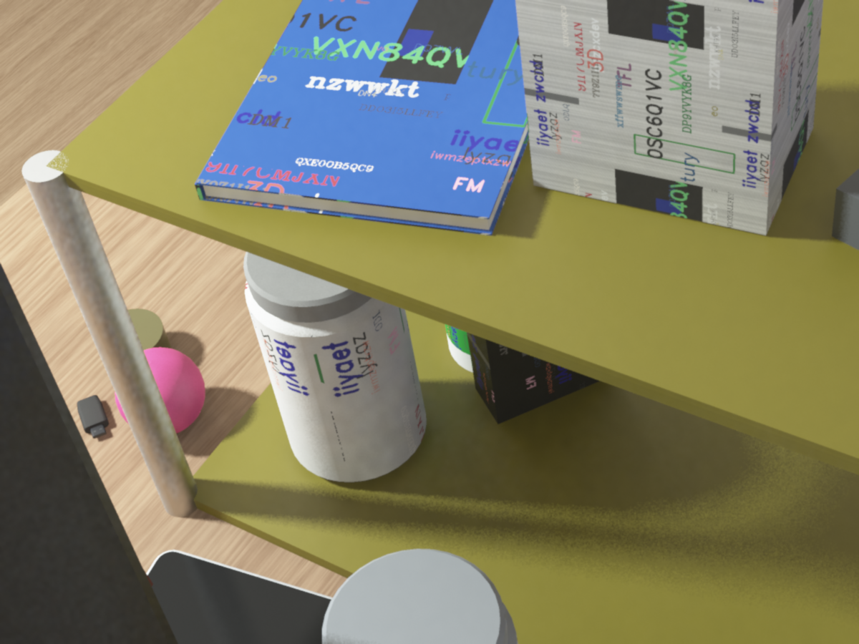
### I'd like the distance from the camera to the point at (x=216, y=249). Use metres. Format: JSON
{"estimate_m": 0.974}

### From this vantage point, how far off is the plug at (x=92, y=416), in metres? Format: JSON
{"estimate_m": 0.879}

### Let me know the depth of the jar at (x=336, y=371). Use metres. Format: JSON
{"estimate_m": 0.748}

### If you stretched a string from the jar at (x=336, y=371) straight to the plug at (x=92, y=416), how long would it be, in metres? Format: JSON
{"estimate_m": 0.202}

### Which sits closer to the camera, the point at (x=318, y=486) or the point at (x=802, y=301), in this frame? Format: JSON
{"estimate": "point at (x=802, y=301)"}

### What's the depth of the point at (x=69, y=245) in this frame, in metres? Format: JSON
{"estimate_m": 0.679}

